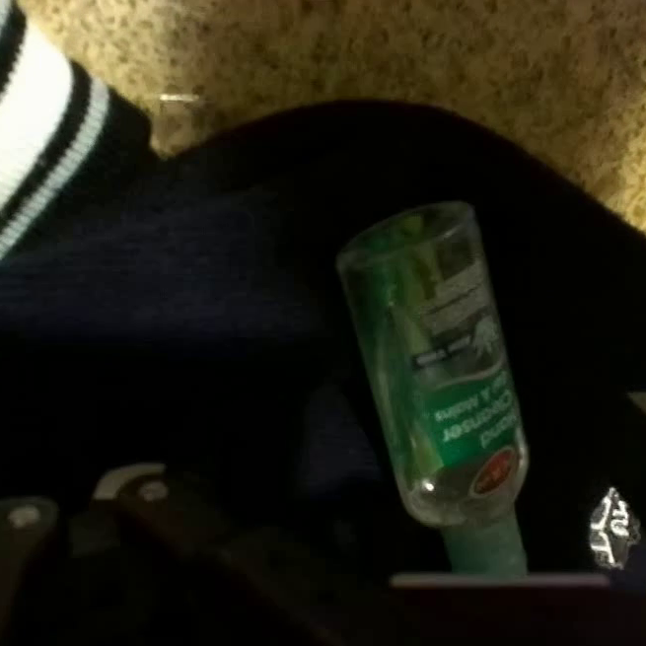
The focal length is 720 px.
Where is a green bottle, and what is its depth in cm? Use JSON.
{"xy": [411, 264], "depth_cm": 17.3}
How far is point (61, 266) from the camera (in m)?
0.158
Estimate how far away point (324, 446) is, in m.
0.192
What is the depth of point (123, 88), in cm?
19.0
